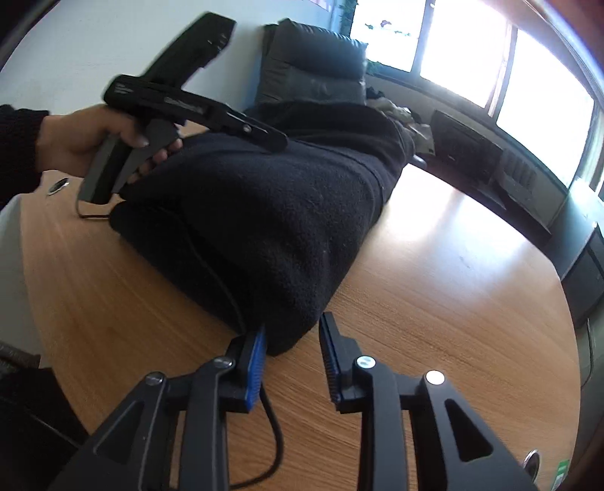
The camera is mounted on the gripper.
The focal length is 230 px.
Q: Checking: how far is pixel (x=325, y=65) from my camera right now?
A: 81 centimetres B: 171 centimetres
A: A
Q: In this photo, does pixel (x=453, y=175) lie less than 50 centimetres from the point the shot was taken from?
A: Yes B: No
A: B
Q: depth check: pixel (x=418, y=110) vs pixel (x=305, y=400), which is farther
A: pixel (x=418, y=110) B: pixel (x=305, y=400)
A: A
Q: Find the distance between pixel (x=341, y=350) and the camera.
A: 9 centimetres B: 17 centimetres C: 33 centimetres D: 63 centimetres
A: A
Q: What's the as-the-crow-flies distance from pixel (x=413, y=355) to pixel (x=341, y=350)?
A: 5 centimetres B: 9 centimetres C: 27 centimetres D: 15 centimetres
A: B
